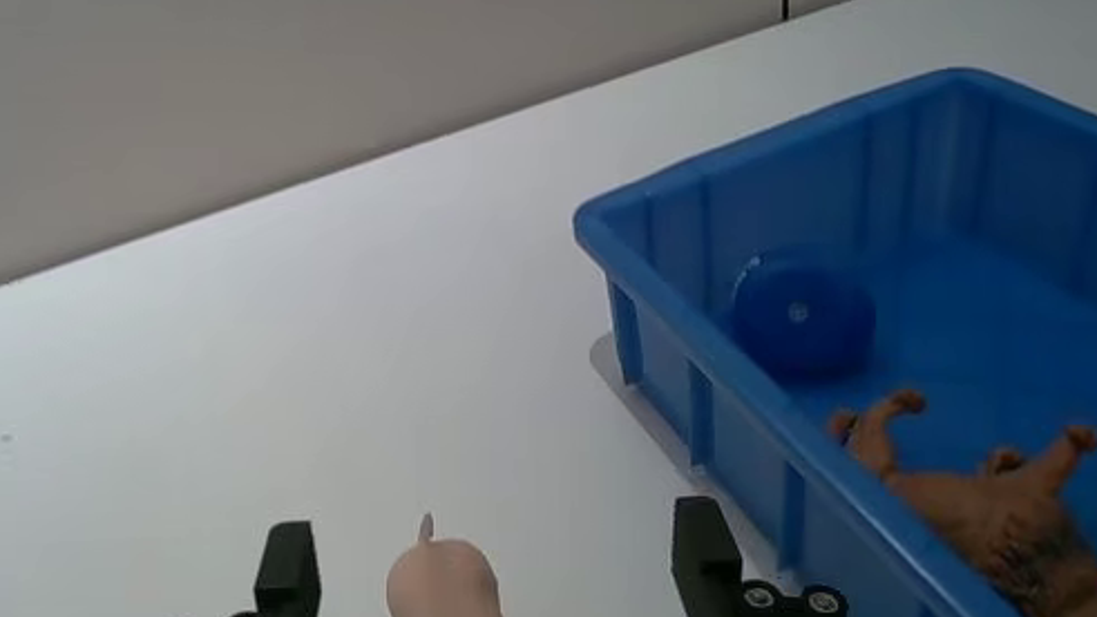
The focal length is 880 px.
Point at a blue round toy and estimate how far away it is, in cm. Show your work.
Pixel: (800, 311)
Edges: (733, 311), (874, 311)
Size in pixels = 874 - 733 = 141 px
True size ≈ 4.7 cm
Depth = focal length * true size / size in pixels = 880 * 4.7 / 141 = 29.3 cm
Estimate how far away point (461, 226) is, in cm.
42.5
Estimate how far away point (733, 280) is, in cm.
33.0
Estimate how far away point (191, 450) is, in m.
0.329
